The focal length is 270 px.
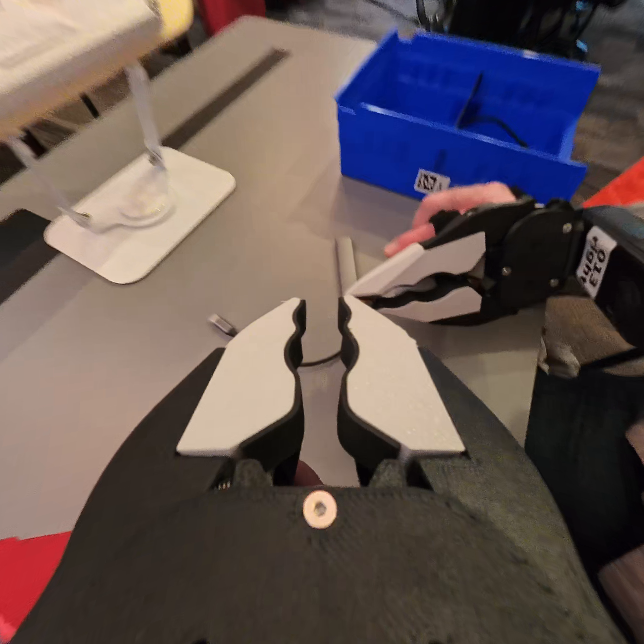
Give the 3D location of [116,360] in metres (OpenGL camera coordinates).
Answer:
(-0.220, -0.041, -0.289)

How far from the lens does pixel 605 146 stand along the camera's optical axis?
157.3 centimetres

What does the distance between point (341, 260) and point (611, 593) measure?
1.301 ft

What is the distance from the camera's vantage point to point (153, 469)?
0.059m

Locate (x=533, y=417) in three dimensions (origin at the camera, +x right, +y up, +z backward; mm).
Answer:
(251, -113, -320)

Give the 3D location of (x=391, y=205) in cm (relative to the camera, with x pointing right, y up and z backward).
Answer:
(10.0, 16.7, -38.6)

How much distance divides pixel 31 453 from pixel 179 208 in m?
0.317

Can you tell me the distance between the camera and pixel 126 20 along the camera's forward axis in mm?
236

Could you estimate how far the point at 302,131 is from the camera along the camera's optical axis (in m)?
0.460

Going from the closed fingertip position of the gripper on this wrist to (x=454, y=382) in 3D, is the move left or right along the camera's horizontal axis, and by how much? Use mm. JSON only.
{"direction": "right", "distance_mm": 39}

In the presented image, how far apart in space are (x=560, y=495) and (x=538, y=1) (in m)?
2.882

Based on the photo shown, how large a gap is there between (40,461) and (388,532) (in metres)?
0.349

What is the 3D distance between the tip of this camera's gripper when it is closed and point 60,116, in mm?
2570

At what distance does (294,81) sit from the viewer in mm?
528

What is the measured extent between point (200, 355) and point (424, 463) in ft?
0.911

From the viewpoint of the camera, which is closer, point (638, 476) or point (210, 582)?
point (210, 582)

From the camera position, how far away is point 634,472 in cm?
26.3

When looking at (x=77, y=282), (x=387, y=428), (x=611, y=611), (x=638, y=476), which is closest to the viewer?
(x=387, y=428)

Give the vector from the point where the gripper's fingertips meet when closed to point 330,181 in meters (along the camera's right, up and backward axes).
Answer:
(0.013, 0.202, -0.265)

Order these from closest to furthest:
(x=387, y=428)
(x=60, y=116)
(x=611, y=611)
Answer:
(x=387, y=428)
(x=611, y=611)
(x=60, y=116)

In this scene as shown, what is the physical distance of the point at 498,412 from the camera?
265 mm

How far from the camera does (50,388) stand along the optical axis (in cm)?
27.6

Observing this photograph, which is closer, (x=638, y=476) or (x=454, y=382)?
(x=454, y=382)

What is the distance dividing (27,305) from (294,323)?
397 mm

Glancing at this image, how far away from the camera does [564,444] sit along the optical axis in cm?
29.5

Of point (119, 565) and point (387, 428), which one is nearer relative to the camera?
point (119, 565)

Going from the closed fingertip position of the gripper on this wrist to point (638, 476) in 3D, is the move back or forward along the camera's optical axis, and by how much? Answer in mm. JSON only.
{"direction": "forward", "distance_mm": 118}
